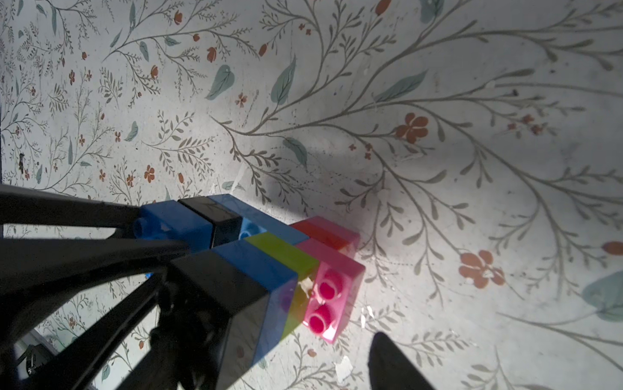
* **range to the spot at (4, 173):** 0.45 m
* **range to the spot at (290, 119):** 0.20 m
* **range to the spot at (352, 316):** 0.19 m
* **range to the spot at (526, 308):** 0.15 m
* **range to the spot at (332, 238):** 0.17 m
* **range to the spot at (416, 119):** 0.17 m
